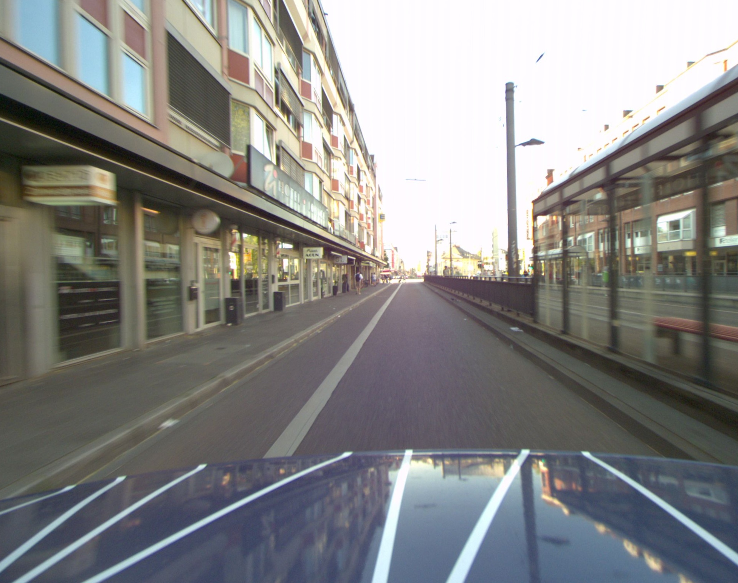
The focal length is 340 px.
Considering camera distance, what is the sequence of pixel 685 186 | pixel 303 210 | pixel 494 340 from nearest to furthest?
pixel 685 186 → pixel 494 340 → pixel 303 210

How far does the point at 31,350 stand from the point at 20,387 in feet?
1.59

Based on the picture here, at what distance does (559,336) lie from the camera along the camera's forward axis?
5.71 meters

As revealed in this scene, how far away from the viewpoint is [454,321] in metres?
10.9

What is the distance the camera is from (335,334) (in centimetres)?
984

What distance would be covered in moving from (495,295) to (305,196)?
27.4 feet

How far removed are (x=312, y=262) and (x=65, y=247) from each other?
42.6ft

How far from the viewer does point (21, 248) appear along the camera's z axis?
517 centimetres

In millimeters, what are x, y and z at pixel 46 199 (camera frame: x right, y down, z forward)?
(-4094, -1202, 4945)

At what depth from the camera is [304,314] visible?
1389cm

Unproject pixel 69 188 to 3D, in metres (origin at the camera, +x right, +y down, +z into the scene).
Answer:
(-3.81, -1.34, 4.92)

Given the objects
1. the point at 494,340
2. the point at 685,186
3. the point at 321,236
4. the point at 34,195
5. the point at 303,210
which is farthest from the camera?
the point at 321,236

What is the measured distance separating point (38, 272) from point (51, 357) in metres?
1.21

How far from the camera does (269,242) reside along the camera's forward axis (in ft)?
43.4

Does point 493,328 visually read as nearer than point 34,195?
No

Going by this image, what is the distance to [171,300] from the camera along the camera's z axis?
27.6 feet

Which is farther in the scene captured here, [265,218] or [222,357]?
[265,218]

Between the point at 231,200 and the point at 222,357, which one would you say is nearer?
the point at 222,357

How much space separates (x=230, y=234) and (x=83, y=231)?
9.84 ft

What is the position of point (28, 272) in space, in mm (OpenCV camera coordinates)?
(-4531, -275, 5253)

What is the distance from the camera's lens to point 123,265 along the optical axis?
22.3 ft

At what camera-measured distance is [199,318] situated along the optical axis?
907 centimetres

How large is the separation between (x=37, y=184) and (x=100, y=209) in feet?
2.29
